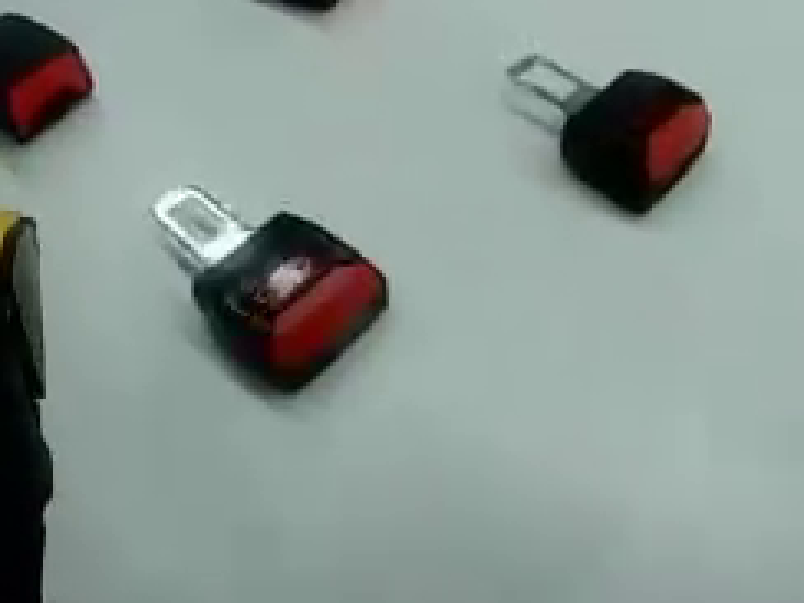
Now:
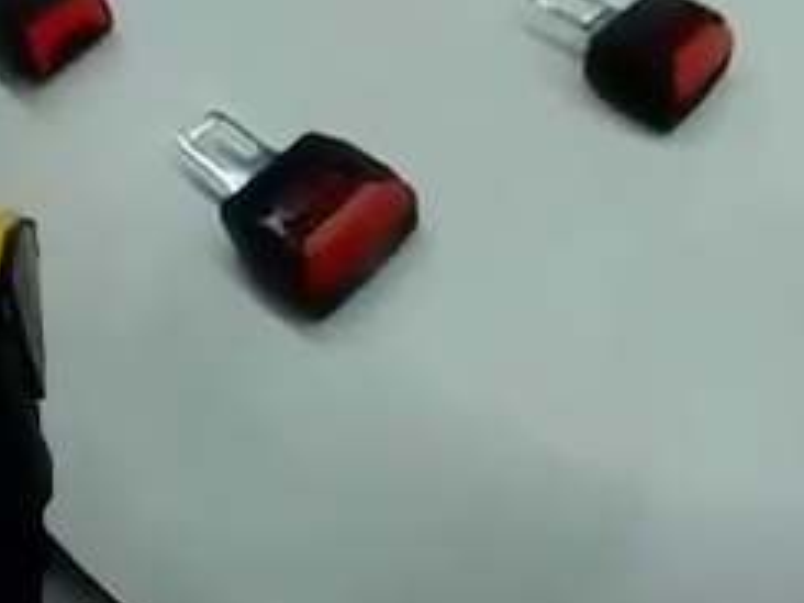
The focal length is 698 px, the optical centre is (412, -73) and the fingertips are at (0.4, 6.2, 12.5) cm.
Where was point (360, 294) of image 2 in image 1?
[332, 370]
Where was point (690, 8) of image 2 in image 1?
[668, 88]
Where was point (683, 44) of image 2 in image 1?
[659, 127]
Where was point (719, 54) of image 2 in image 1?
[696, 136]
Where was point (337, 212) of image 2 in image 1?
[309, 293]
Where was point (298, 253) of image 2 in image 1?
[269, 331]
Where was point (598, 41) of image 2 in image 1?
[574, 120]
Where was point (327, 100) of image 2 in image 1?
[303, 177]
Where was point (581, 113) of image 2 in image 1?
[556, 194]
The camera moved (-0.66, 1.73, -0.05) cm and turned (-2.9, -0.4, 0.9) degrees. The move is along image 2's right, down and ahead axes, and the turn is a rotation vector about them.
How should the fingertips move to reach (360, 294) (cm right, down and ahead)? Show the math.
In image 1: (332, 370)
Lens distortion: too large to triangulate
Estimated depth ~ 19.7 cm
Right of the camera ~ -1.6 cm
Down from the camera ~ 11.6 cm
Offset = (right, down, depth) - fingertips = (-1.6, 11.6, 19.7) - (0.4, 6.2, 12.5) = (-2.0, 5.4, 7.2) cm
Would closing now pinch that exact spot? no
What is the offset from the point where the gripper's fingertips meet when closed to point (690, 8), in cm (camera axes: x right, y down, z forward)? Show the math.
In image 1: (668, 88)
Lens distortion: too large to triangulate
Estimated depth ~ 26.6 cm
Right of the camera ~ 11.3 cm
Down from the camera ~ 3.3 cm
Offset = (right, down, depth) - fingertips = (11.3, 3.3, 26.6) - (0.4, 6.2, 12.5) = (10.9, -2.9, 14.1) cm
Would closing now pinch that exact spot? no
